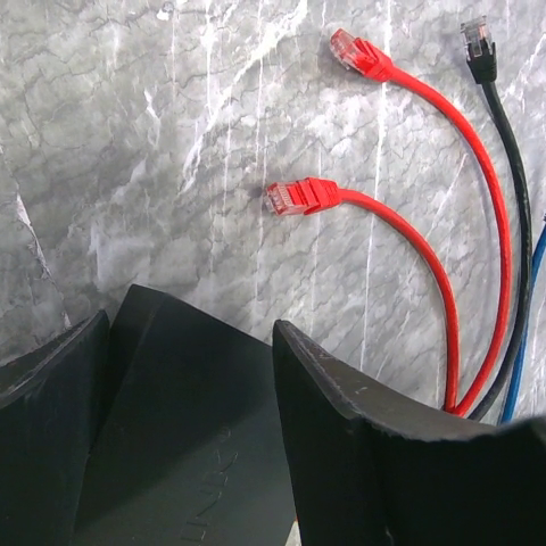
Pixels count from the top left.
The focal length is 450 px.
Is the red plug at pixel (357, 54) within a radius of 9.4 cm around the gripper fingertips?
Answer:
no
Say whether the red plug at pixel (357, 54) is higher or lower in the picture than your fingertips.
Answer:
higher
